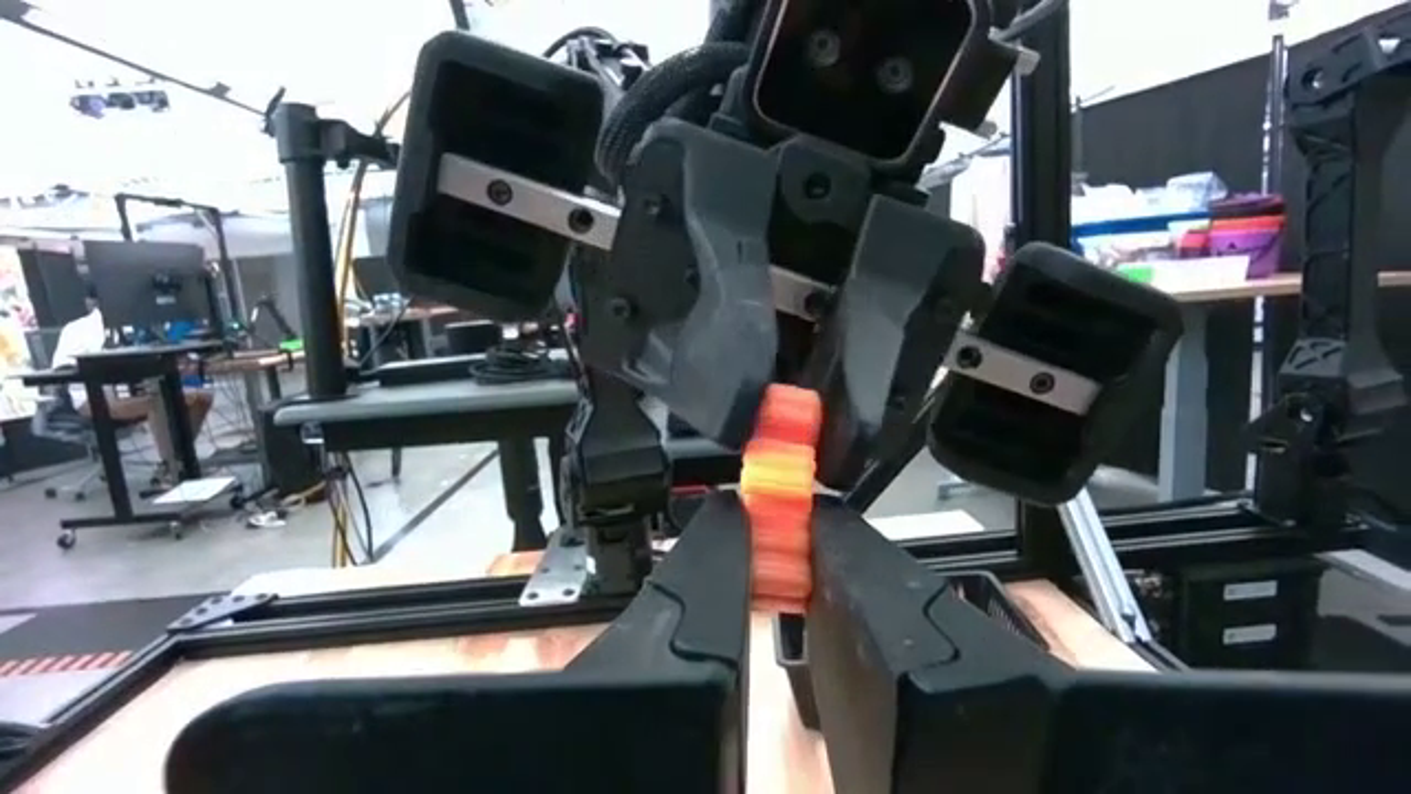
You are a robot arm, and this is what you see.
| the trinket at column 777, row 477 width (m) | 0.010 |
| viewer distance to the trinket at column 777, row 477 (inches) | 4.0 |
